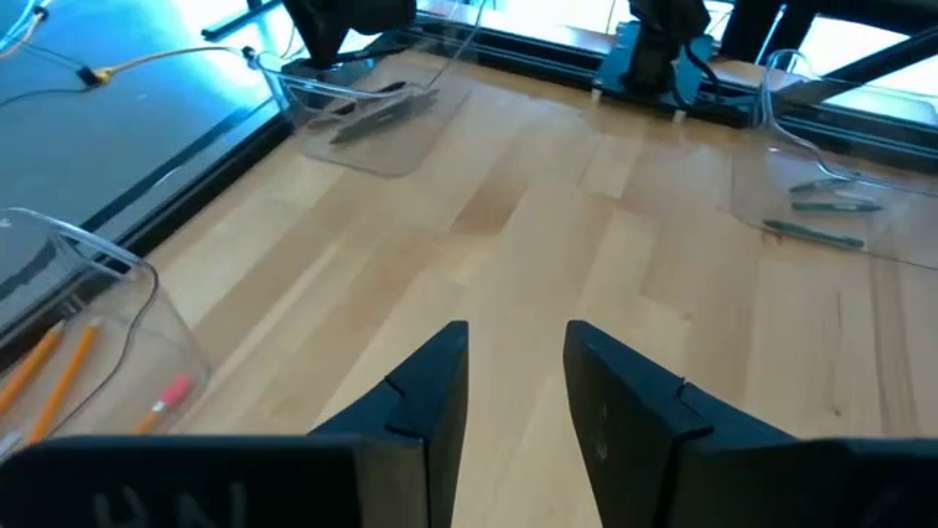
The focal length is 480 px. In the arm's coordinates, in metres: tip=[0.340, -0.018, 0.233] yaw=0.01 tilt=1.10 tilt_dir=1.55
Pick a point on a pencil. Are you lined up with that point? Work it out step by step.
Pencil: pixel (44, 424)
Going straight down, the gripper lands: below the picture
Error right in the picture: about -0.306 m
Error up in the picture: about 0.086 m
Picture right, in the arm's axes = (cos(yaw), sin(yaw)) = (cos(0.01), sin(0.01)) = (1.000, 0.010)
Picture up, in the arm's axes = (-sin(yaw), cos(yaw)) = (-0.010, 1.000)
Move = error right * picture right + error up * picture up = -0.306 * (1.000, 0.010) + 0.086 * (-0.010, 1.000) = (-0.307, 0.083) m
Goal = tip + move = (0.340, -0.018) + (-0.307, 0.083) = (0.033, 0.065) m
Length of the move = sqrt((-0.307)^2 + 0.083^2) = 0.318 m
Lined up (within 0.02 m)? 0.318 >= 0.02, so no
